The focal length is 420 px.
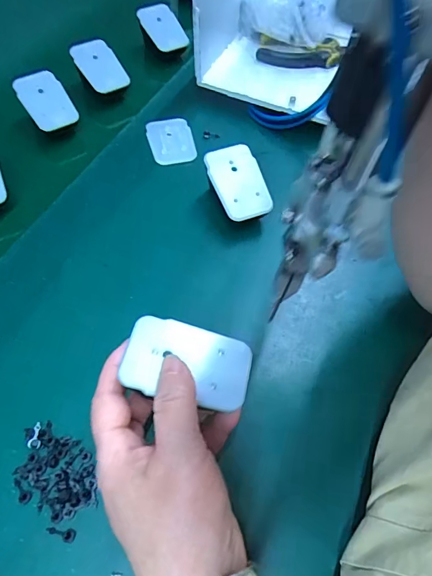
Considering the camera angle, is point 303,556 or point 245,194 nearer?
point 303,556

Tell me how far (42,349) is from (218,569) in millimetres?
206

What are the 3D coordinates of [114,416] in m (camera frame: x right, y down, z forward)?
(-0.053, 0.067, 0.218)

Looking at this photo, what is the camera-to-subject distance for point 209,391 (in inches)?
8.96

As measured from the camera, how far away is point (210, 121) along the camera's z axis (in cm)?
46.0

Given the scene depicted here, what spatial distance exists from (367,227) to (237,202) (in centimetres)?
24.7

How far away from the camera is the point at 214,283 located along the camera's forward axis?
35.6cm

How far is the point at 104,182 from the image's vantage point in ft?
1.355

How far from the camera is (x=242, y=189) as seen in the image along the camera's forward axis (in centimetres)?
36.6

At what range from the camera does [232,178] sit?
0.369 m

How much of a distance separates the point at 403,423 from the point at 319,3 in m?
0.437

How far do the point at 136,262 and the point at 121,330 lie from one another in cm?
6.7

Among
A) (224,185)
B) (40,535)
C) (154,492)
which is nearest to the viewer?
(154,492)

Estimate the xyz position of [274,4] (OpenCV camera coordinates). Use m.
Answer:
(0.063, -0.307, 0.452)

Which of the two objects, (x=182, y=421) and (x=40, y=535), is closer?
(x=182, y=421)

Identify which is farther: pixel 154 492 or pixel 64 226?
pixel 64 226

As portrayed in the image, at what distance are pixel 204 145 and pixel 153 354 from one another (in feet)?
0.951

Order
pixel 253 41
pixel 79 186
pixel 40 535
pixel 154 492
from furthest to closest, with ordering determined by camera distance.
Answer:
1. pixel 253 41
2. pixel 79 186
3. pixel 40 535
4. pixel 154 492

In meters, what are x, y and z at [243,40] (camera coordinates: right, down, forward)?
(0.033, -0.299, 0.504)

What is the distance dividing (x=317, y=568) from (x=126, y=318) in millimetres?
211

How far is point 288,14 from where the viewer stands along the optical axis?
455mm

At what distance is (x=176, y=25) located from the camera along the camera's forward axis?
543 mm

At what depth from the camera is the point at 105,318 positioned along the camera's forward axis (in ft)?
1.101
